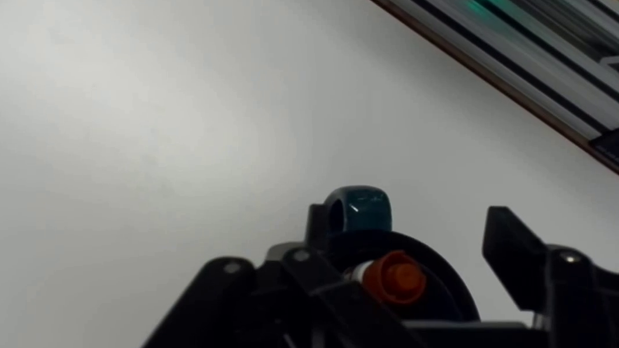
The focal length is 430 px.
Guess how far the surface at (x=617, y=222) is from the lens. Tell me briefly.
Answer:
The surface at (x=617, y=222) appears at a camera distance of 335 mm.
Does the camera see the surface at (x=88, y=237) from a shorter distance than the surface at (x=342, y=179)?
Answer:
Yes
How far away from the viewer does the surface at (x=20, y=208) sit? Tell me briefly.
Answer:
Seen from the camera, the surface at (x=20, y=208) lies at a depth of 256 mm.
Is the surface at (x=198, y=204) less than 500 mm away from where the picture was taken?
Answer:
Yes
